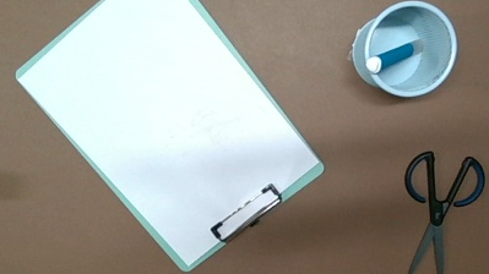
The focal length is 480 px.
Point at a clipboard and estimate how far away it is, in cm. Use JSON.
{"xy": [142, 82], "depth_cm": 54.8}
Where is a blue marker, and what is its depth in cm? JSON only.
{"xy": [376, 64], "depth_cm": 43.6}
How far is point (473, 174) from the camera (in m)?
0.58
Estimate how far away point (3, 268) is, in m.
0.59
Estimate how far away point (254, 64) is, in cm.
54.9
